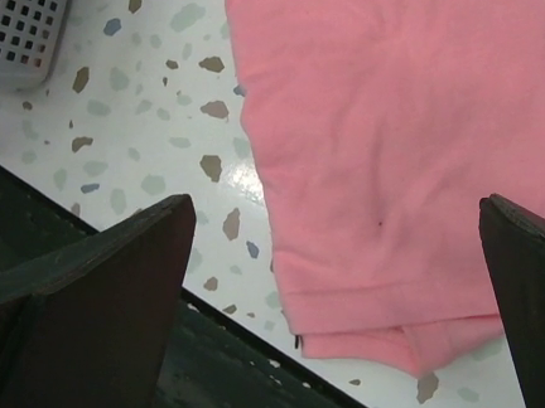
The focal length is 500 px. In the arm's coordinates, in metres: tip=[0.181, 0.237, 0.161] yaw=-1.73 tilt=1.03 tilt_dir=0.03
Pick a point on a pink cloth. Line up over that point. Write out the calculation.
Pink cloth: at (427, 68)
Where the gripper would land: (406, 205)
Offset right in the image ≈ 0.013 m
Offset up in the image ≈ 0.076 m
Image right, in the arm's axes = (cos(yaw), sin(yaw)) = (cos(-1.73), sin(-1.73)) = (-0.159, -0.987)
Image up, in the arm's axes = (-sin(yaw), cos(yaw)) = (0.987, -0.159)
Move = offset right · image right + offset up · image up = 0.013 · (-0.159, -0.987) + 0.076 · (0.987, -0.159) = (0.073, -0.025) m
Goal = tip + move = (0.181, 0.237) + (0.073, -0.025) = (0.254, 0.212) m
Distance to move = √(0.073² + (-0.025)²) = 0.077 m
Lined up before moving (within 0.02 m)? 0.077 ≥ 0.02, so no
